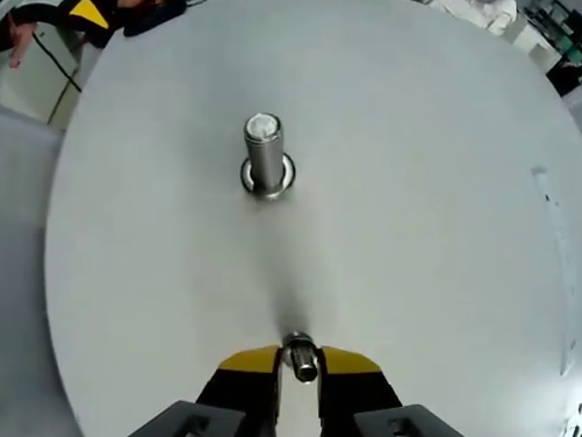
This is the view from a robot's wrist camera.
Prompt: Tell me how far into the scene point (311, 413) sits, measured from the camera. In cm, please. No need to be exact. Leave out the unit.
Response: 12

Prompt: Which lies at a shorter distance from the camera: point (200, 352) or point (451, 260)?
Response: point (200, 352)

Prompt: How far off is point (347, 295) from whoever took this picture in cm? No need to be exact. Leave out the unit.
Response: 15

